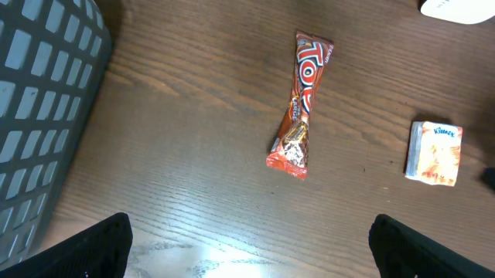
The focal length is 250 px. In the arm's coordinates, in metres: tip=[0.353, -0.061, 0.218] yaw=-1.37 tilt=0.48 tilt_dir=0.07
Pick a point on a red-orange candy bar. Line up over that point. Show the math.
Red-orange candy bar: at (288, 157)
Going straight down, the gripper lands at: (235, 168)
Error right in the picture: about 0.062 m
Error up in the picture: about 0.016 m
Picture right, in the arm's axes = (cos(yaw), sin(yaw)) = (cos(-1.37), sin(-1.37)) = (0.199, -0.980)
Picture up, in the arm's axes = (-sin(yaw), cos(yaw)) = (0.980, 0.199)
Move = error right * picture right + error up * picture up = 0.062 * (0.199, -0.980) + 0.016 * (0.980, 0.199) = (0.028, -0.058) m
New position = tip + move = (0.353, -0.061) + (0.028, -0.058) = (0.381, -0.119) m
Distance to move = sqrt(0.028^2 + (-0.058)^2) = 0.064 m
Lined up already (within 0.02 m)? 0.064 >= 0.02, so no
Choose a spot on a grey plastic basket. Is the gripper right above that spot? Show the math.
Grey plastic basket: at (56, 43)
Going straight down, the gripper lands at: (235, 168)
Error right in the picture: about -0.151 m
Error up in the picture: about 0.112 m
Picture right, in the arm's axes = (cos(yaw), sin(yaw)) = (cos(-1.37), sin(-1.37)) = (0.199, -0.980)
Picture up, in the arm's axes = (-sin(yaw), cos(yaw)) = (0.980, 0.199)
Move = error right * picture right + error up * picture up = -0.151 * (0.199, -0.980) + 0.112 * (0.980, 0.199) = (0.080, 0.170) m
New position = tip + move = (0.353, -0.061) + (0.080, 0.170) = (0.433, 0.109) m
Distance to move = sqrt(0.080^2 + 0.170^2) = 0.188 m
Lined up (within 0.02 m)? 0.188 >= 0.02, so no
